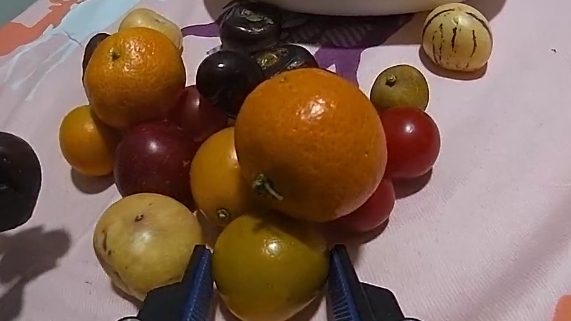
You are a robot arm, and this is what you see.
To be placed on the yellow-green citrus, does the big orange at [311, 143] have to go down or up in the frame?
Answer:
down
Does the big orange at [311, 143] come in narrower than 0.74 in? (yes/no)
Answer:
no
